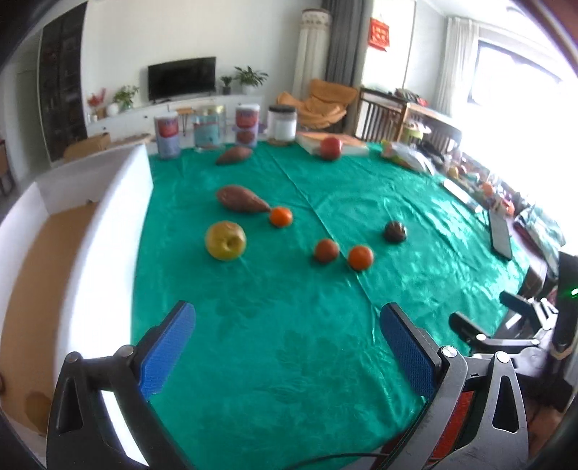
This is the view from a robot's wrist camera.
From where the picture was taken, the yellow apple at x=225, y=240 is about 25.4 centimeters away.
The real width of the duller reddish-orange round fruit at x=326, y=252 is roughly 3.1 centimeters.
Side to side, the width of the yellow apple at x=225, y=240 is about 5.0 centimeters.
Looking through the camera, the duller reddish-orange round fruit at x=326, y=252 is about 28.1 centimeters away.
